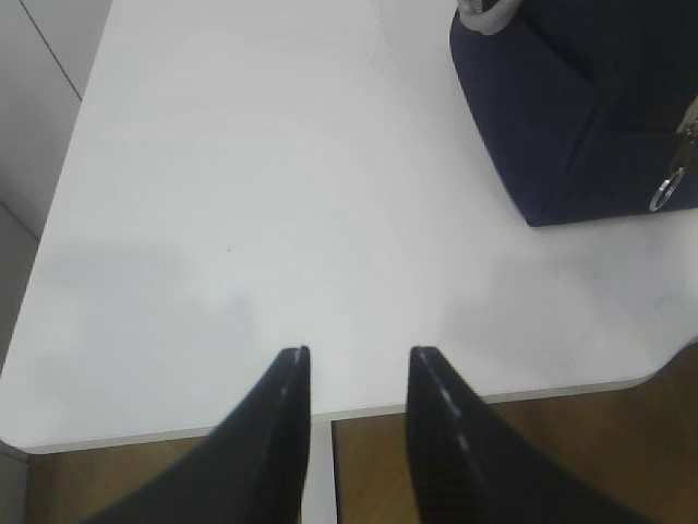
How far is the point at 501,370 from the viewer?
0.329 m

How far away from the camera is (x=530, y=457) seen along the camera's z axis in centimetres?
7.6

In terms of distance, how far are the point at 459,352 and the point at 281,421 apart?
26.8cm

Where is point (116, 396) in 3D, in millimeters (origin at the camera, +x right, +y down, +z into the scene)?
(-146, 95, 339)

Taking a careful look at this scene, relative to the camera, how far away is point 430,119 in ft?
1.494

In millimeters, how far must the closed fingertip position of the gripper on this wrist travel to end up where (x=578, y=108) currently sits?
248

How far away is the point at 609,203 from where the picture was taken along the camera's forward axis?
357 mm

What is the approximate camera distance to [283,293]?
371mm

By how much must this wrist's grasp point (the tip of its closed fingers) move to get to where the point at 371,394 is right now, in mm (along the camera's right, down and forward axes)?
(11, 60, 207)

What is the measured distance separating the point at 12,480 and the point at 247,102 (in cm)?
85.2

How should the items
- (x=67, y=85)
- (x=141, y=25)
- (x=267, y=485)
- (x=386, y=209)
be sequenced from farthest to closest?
1. (x=67, y=85)
2. (x=141, y=25)
3. (x=386, y=209)
4. (x=267, y=485)

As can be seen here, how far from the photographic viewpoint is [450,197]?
16.05 inches

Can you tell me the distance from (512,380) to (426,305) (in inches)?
2.76

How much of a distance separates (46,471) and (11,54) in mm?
693

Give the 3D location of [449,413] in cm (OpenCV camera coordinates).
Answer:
(1.6, 2.7, 8.7)

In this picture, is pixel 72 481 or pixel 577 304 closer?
pixel 577 304

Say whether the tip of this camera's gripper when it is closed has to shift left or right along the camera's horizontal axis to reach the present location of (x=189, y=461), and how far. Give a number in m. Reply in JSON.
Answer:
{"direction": "left", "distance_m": 0.024}

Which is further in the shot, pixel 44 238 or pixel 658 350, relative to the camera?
pixel 44 238

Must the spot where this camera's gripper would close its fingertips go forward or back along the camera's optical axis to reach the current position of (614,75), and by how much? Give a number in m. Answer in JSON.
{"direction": "forward", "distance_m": 0.158}

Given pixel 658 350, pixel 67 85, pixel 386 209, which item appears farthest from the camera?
pixel 67 85

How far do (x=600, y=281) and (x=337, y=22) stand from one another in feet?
1.166

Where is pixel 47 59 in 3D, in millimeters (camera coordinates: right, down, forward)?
(-450, -275, 806)

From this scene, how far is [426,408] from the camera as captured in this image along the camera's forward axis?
0.095 meters

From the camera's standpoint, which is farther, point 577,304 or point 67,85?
point 67,85

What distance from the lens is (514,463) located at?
2.92 inches

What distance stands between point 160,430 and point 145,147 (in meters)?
0.243

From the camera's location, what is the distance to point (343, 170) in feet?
1.409
